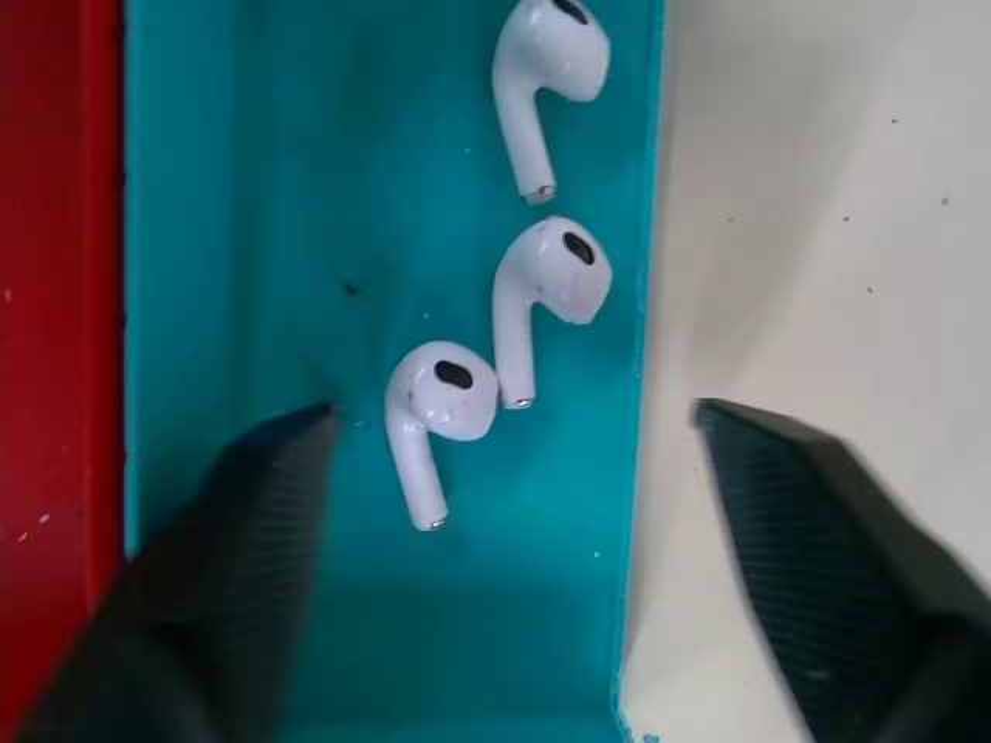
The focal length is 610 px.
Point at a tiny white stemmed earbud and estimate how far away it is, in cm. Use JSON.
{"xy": [442, 393], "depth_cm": 10.3}
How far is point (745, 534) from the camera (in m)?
0.09
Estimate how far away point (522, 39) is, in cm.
9.8
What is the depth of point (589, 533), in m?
0.12
